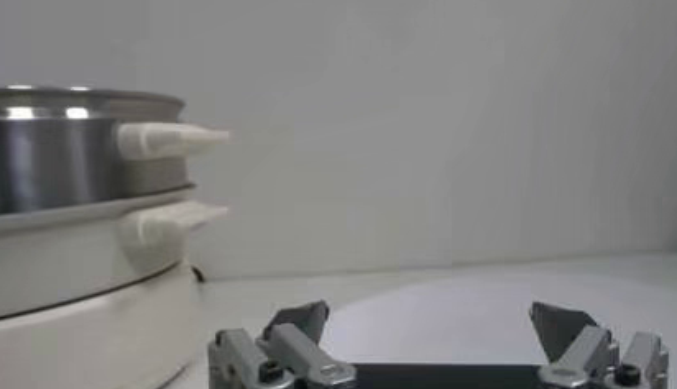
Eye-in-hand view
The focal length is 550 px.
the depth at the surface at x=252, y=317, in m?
0.585
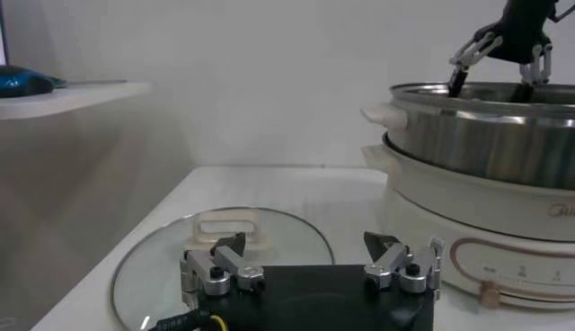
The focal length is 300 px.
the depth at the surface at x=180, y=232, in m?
0.479
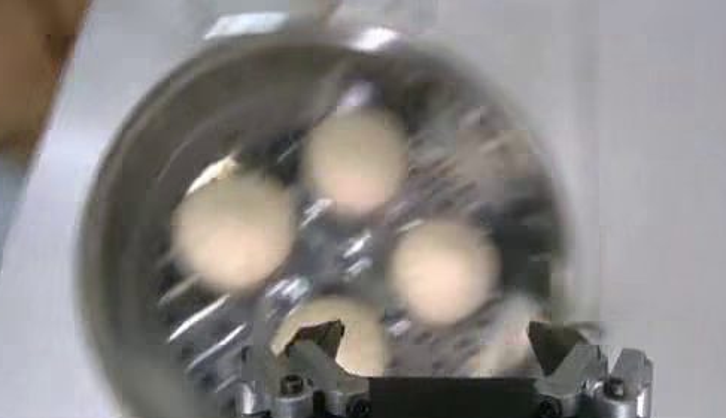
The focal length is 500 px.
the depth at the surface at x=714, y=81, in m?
0.683
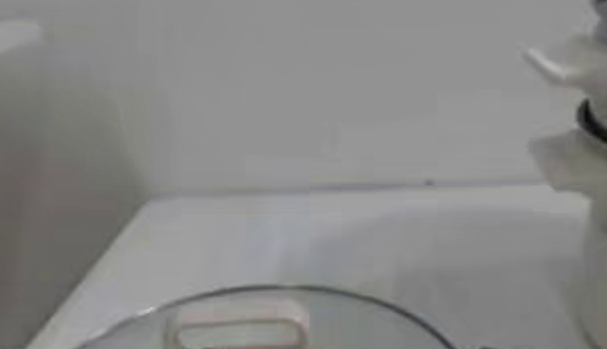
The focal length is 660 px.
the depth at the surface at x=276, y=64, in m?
0.731
